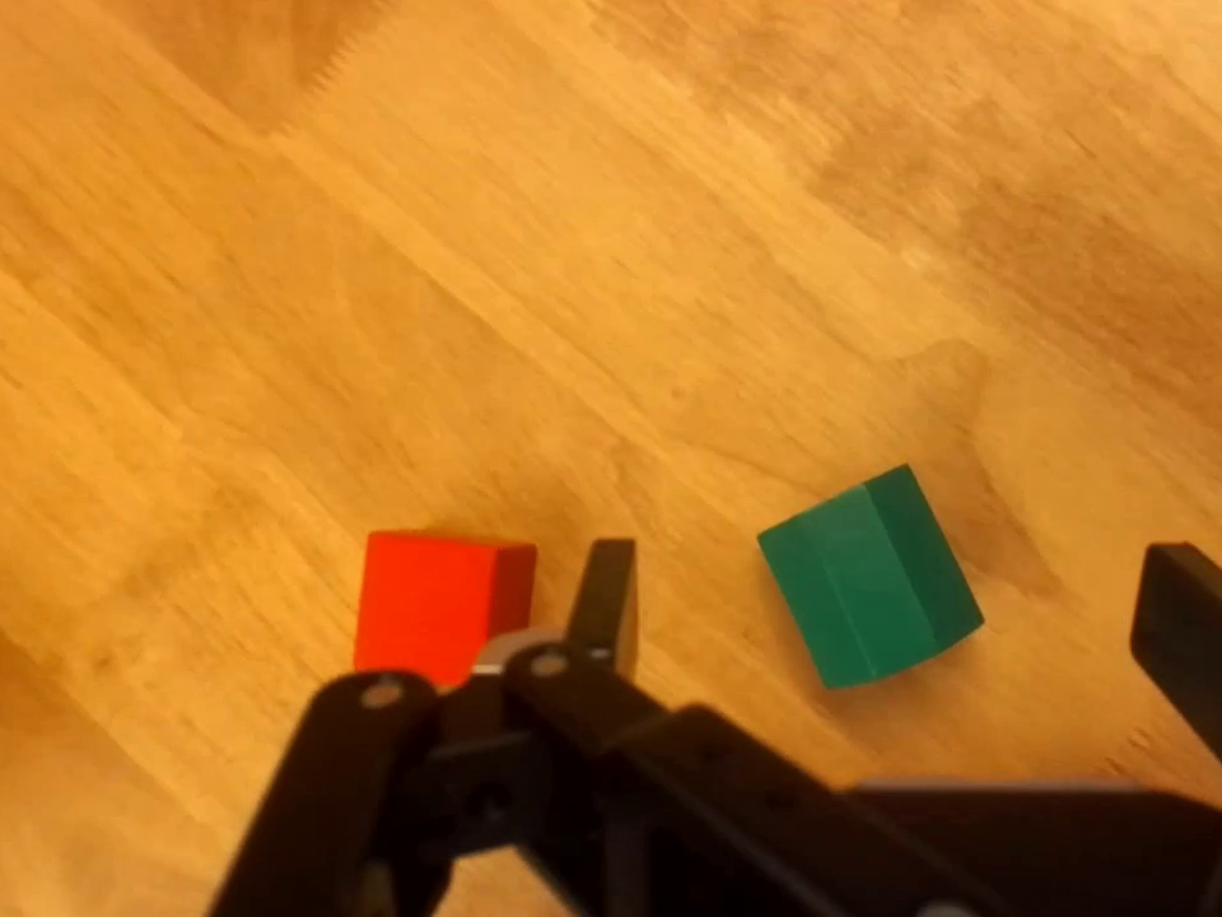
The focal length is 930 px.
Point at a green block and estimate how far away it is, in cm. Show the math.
Pixel: (871, 578)
Edges: (832, 498), (911, 666)
Span in the image = √((911 − 832)² + (666 − 498)²) = 186 px
Real span ≈ 3.8 cm
Distance = focal length × real span ÷ span in the image = 930 × 3.8 ÷ 186 = 19.0 cm
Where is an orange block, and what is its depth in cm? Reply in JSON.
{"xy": [424, 605], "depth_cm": 21.7}
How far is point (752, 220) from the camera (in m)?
0.239
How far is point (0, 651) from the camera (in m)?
0.265
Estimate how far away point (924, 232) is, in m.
0.233
